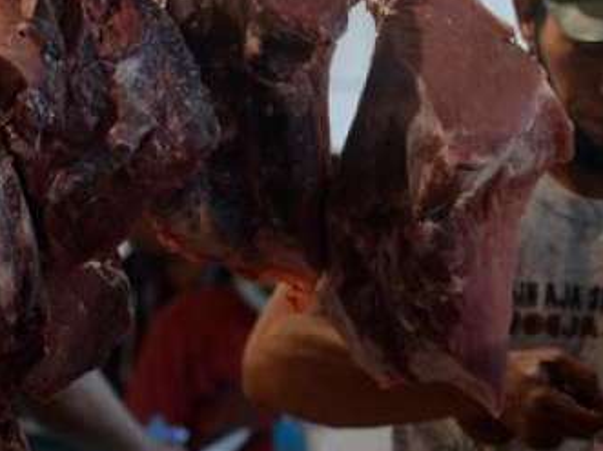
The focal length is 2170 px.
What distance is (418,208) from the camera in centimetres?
204

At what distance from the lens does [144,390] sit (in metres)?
6.76

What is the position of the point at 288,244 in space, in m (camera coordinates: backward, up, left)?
(-2.12, -0.02, 0.01)

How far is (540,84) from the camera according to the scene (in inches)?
83.5

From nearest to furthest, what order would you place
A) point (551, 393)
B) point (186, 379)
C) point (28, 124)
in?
point (28, 124)
point (551, 393)
point (186, 379)

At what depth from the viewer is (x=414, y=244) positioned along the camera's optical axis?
6.71 feet

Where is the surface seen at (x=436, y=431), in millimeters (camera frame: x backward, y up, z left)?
(-2845, -271, -177)

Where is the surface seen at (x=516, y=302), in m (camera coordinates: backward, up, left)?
(-2.79, -0.10, -0.28)

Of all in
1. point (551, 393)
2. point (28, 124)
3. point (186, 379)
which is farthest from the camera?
point (186, 379)

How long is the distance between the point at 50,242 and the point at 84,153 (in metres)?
0.09

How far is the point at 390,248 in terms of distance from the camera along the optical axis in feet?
6.78

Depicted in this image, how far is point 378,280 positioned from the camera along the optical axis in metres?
2.08

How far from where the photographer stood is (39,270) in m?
1.93

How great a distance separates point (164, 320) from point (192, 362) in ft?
0.52

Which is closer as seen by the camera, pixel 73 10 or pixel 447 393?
pixel 73 10

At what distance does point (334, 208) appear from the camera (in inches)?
83.0

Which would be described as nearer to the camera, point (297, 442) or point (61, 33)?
point (61, 33)

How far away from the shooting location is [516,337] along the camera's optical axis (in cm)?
279

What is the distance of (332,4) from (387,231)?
0.77ft

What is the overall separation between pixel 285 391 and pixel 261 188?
27.1 inches

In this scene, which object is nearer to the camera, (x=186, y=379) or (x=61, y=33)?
(x=61, y=33)

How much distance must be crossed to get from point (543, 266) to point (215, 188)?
0.81m

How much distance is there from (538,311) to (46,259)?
98 centimetres
